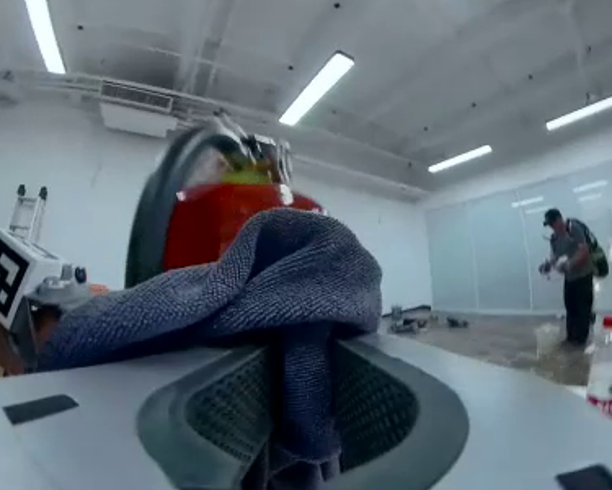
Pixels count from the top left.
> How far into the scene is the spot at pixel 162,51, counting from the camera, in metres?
about 2.220 metres
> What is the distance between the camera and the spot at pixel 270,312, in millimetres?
about 95 millimetres
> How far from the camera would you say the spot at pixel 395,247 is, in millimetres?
about 5560 millimetres
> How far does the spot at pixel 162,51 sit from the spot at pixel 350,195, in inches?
about 164.2 inches
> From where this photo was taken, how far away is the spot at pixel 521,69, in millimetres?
about 2433 millimetres
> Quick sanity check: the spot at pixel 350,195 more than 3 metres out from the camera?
yes
